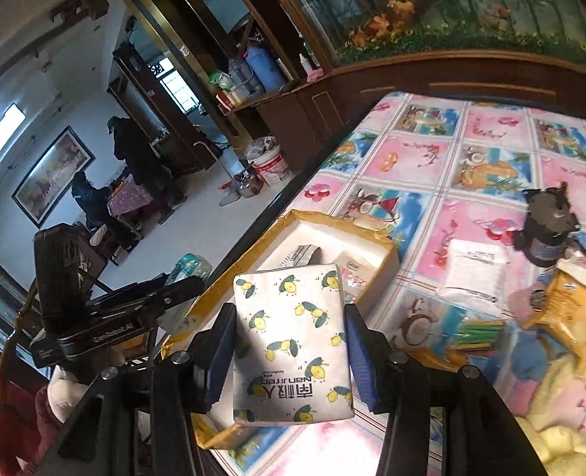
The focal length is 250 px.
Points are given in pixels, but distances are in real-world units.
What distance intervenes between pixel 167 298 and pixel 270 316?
0.12 m

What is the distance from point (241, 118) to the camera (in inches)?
75.16

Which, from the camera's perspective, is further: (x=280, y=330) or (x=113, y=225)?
(x=113, y=225)

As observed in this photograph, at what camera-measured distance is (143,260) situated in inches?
102.62

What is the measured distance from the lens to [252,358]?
0.10 metres

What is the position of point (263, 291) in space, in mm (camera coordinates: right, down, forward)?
(-14, 24, 113)

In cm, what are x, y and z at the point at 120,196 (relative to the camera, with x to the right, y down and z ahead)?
(-231.3, -57.5, 280.5)

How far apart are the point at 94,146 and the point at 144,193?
6.586 feet

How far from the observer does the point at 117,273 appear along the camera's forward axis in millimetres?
2874

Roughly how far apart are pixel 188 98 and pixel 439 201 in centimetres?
534.8

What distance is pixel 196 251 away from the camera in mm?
2085

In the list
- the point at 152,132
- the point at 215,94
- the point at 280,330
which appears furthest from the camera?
the point at 152,132

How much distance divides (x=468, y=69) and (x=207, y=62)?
1854mm

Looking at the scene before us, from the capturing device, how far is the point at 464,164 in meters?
0.31

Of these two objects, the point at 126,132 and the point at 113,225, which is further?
the point at 113,225

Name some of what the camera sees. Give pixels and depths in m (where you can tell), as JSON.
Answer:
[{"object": "dark cylindrical holder", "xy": [549, 232]}, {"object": "white flat pouch", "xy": [475, 271], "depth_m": 0.204}, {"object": "pale yellow towel", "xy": [566, 443]}, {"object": "yellow snack bag", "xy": [576, 318]}]

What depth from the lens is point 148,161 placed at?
2.59m

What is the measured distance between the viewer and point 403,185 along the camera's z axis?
34.6 centimetres
